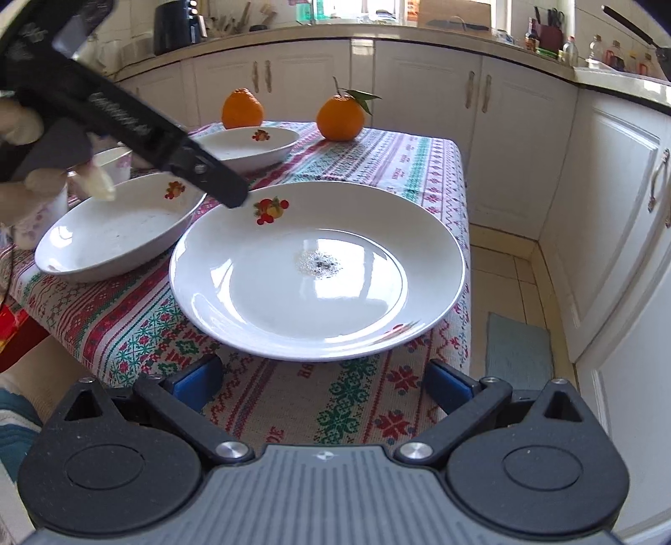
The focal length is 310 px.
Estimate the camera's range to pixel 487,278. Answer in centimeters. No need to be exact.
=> About 106 cm
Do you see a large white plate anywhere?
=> Yes
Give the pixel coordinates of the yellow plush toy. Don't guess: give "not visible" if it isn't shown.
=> not visible
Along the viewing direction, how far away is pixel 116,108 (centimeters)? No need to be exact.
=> About 9 cm
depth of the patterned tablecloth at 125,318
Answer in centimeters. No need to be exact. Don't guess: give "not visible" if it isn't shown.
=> About 18 cm
